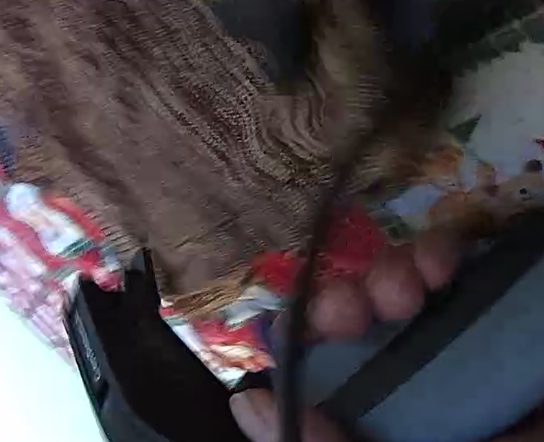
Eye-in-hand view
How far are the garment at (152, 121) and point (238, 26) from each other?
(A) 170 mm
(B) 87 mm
B

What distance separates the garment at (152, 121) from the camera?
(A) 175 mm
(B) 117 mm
A

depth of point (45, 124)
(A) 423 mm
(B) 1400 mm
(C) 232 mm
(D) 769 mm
C

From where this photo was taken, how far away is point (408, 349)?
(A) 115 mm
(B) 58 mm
A

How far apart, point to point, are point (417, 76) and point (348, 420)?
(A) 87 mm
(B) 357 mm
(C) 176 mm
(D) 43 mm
A

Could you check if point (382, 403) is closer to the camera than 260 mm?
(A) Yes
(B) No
A

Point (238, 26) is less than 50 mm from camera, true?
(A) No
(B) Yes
A

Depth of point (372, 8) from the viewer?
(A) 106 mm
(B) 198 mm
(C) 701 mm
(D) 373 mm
A

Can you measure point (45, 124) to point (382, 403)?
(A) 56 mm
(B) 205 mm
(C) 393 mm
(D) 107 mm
B

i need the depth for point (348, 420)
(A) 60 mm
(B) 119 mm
B

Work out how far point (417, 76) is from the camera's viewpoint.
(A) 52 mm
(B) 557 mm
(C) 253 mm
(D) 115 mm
D

